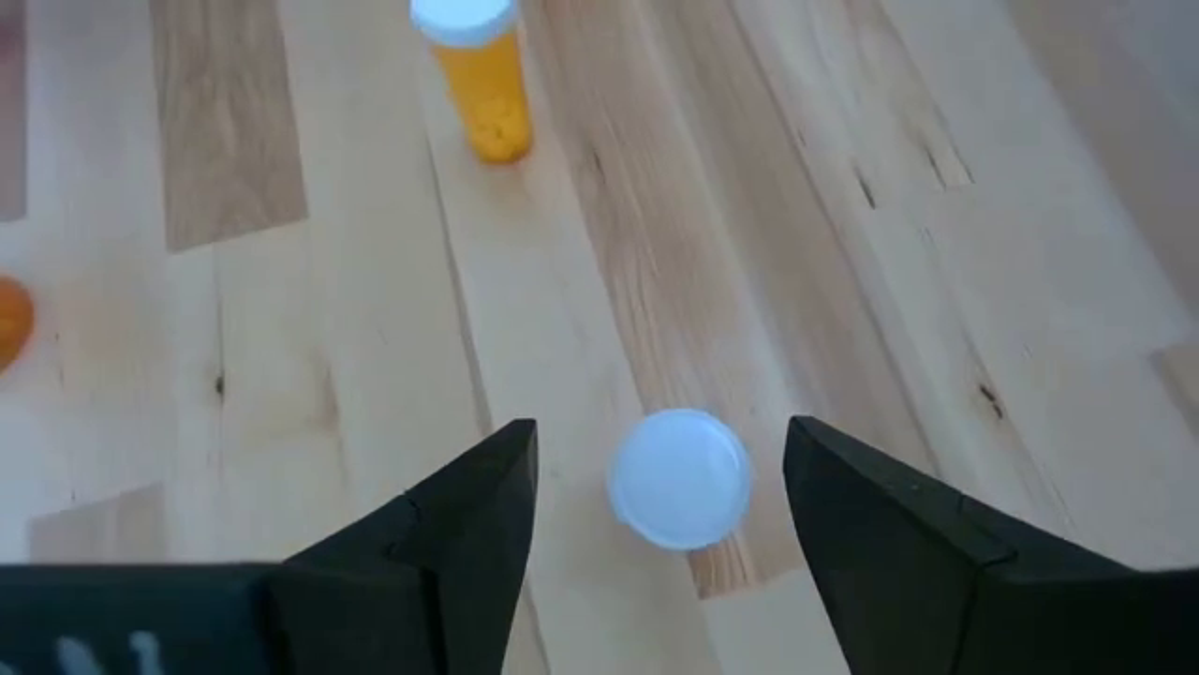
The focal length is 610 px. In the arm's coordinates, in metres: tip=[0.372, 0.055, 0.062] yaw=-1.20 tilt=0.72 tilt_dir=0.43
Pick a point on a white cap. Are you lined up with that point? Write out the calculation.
White cap: at (680, 479)
Spot straight below the gripper: (666, 451)
Offset right in the image ≈ 0.003 m
Offset up in the image ≈ -0.004 m
Image right, in the arm's axes = (cos(yaw), sin(yaw)) = (cos(-1.20), sin(-1.20)) = (0.362, -0.932)
Image up, in the arm's axes = (-sin(yaw), cos(yaw)) = (0.932, 0.362)
Move = offset right · image right + offset up · image up = 0.003 · (0.362, -0.932) + (-0.004) · (0.932, 0.362) = (-0.003, -0.004) m
Target = tip + move = (0.372, 0.055) + (-0.003, -0.004) = (0.369, 0.051) m
Distance to move = √((-0.003)² + (-0.004)²) = 0.005 m
Lined up (within 0.02 m)? 0.005 < 0.02, so yes
